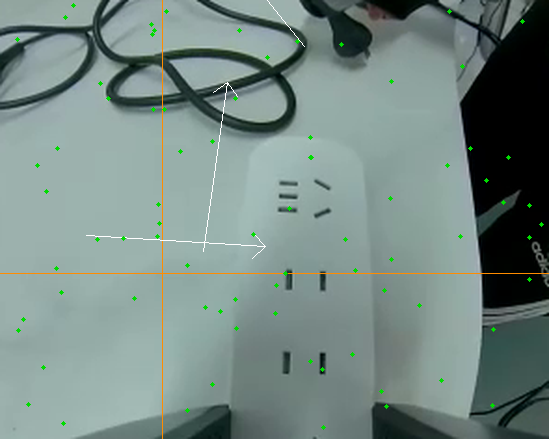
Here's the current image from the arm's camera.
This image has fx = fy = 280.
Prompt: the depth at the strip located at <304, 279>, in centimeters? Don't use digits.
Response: ten centimetres

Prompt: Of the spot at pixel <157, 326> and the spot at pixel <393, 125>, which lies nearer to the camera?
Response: the spot at pixel <157, 326>

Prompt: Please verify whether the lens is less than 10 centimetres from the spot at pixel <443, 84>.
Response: no

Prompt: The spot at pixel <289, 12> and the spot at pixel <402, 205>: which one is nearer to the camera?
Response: the spot at pixel <402, 205>

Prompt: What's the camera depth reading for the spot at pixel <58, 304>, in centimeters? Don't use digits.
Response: thirteen centimetres

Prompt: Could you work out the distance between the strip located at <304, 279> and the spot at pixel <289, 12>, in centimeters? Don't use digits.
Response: twenty-six centimetres

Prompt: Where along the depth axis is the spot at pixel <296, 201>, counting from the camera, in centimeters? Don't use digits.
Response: eleven centimetres

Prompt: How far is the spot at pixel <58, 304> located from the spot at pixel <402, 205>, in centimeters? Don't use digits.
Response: twenty centimetres

